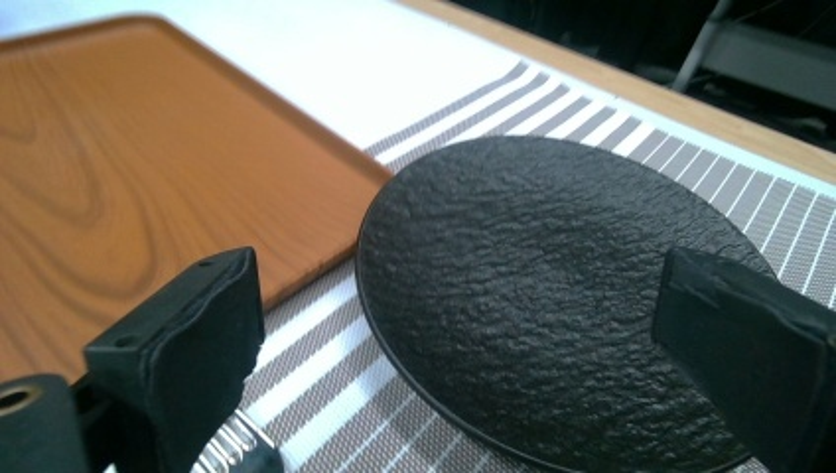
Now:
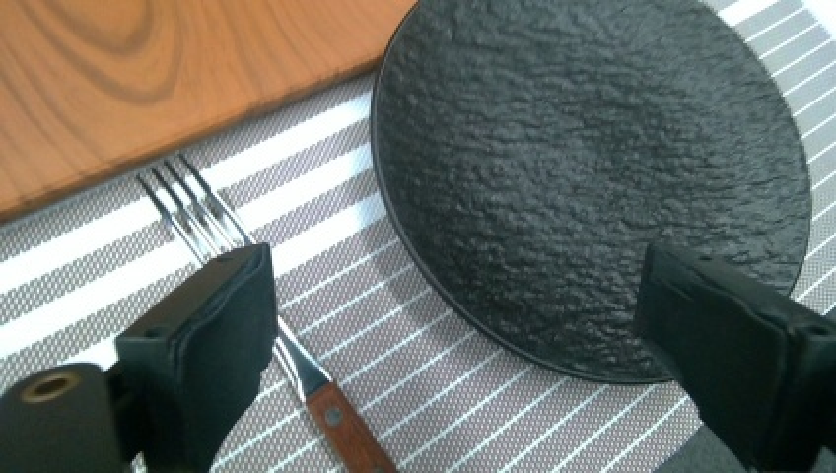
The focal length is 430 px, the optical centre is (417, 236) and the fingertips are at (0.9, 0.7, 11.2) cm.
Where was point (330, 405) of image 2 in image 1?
out of view
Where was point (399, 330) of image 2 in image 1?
out of view
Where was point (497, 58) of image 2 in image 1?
[452, 221]
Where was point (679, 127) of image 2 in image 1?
[622, 233]
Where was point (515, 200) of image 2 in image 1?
[509, 328]
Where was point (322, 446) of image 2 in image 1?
out of view
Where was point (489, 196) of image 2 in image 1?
[484, 330]
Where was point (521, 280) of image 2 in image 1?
[543, 400]
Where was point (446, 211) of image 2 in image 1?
[449, 353]
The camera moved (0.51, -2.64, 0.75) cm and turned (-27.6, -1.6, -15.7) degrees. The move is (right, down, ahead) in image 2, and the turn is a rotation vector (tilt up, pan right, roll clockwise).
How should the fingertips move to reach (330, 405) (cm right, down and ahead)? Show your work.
Same point in image 1: out of view, so can't triangulate
Depth ~ 15.7 cm
Right of the camera = (x - centre x) * depth / focal length = (330 - 417) * 15.7 / 430 = -3.2 cm
Down from the camera = (y - centre y) * depth / focal length = (405 - 236) * 15.7 / 430 = 6.2 cm
From the fingertips = (right, down, depth) - fingertips = (-3.2, 6.2, 15.7) - (0.9, 0.7, 11.2) = (-4.1, 5.5, 4.5) cm
Between the fingers? no
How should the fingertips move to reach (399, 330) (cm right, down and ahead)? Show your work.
Same point in image 1: out of view, so can't triangulate
Depth ~ 17.7 cm
Right of the camera = (x - centre x) * depth / focal length = (399 - 417) * 17.7 / 430 = -0.7 cm
Down from the camera = (y - centre y) * depth / focal length = (330 - 236) * 17.7 / 430 = 3.9 cm
From the fingertips = (right, down, depth) - fingertips = (-0.7, 3.9, 17.7) - (0.9, 0.7, 11.2) = (-1.6, 3.2, 6.5) cm
Between the fingers? no
